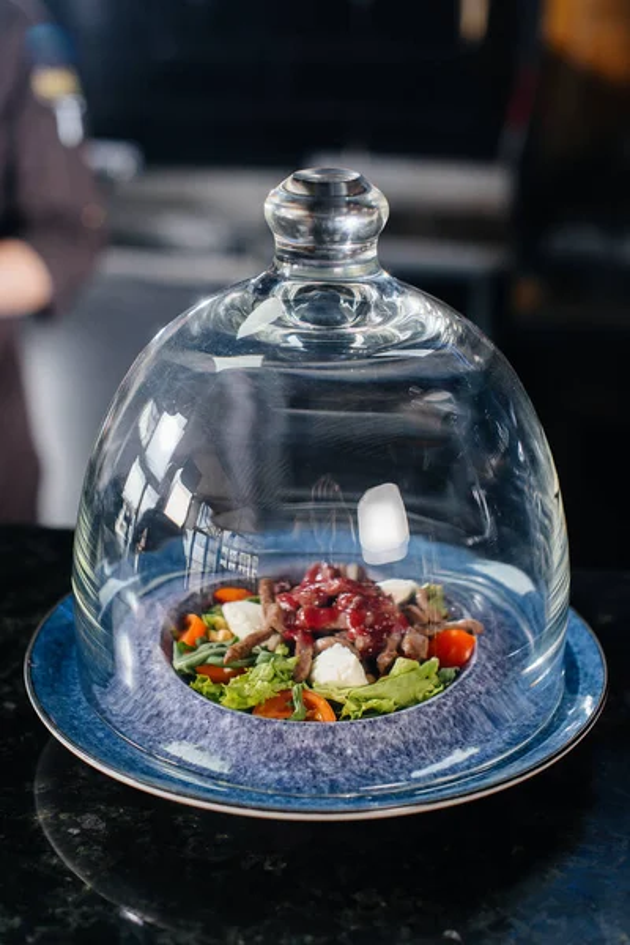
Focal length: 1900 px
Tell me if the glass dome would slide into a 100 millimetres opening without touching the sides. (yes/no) No.
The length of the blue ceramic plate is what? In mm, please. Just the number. 237
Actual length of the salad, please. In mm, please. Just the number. 139
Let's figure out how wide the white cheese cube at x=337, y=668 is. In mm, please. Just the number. 23
